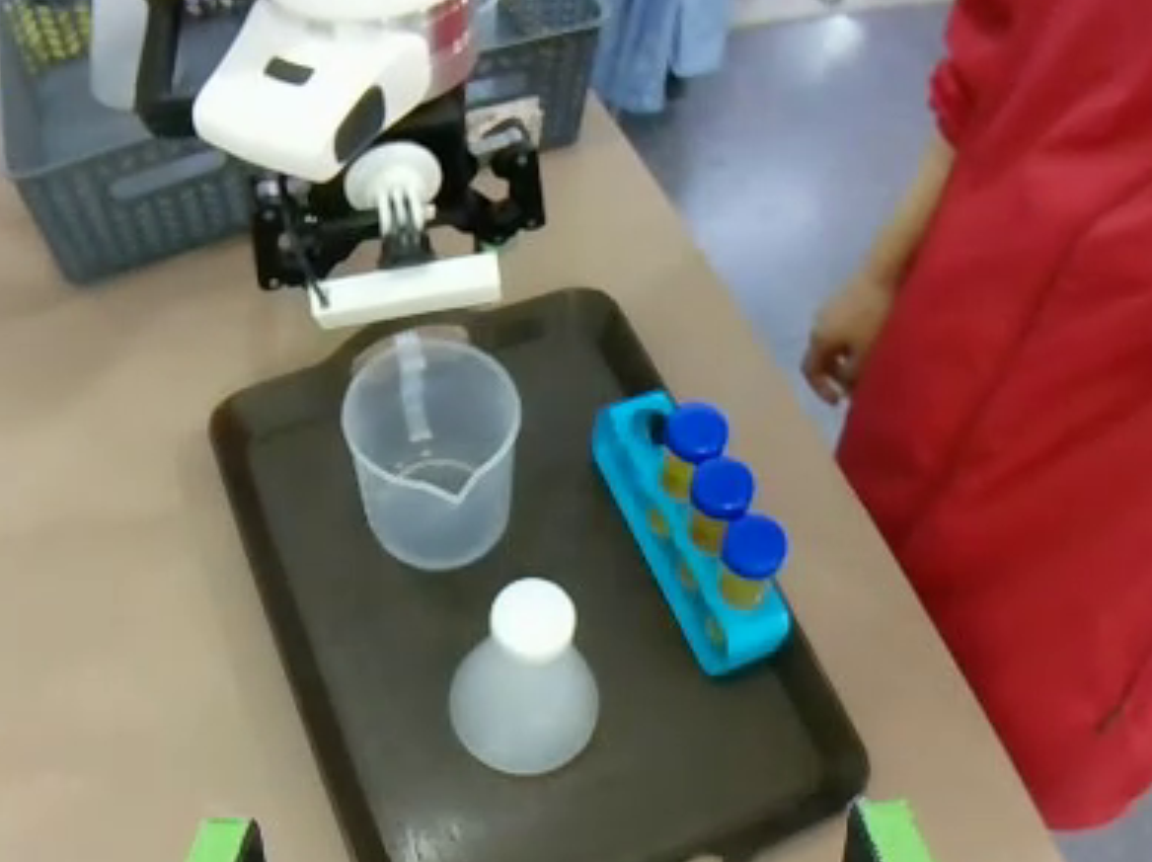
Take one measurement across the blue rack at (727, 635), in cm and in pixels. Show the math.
Physical span ~ 17.4 cm
Edges: (622, 403), (758, 663)
Span in pixels = sqrt((758 - 622)**2 + (663 - 403)**2) = 293 px
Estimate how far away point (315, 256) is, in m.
0.418
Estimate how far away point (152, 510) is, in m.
0.666
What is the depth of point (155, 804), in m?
0.579
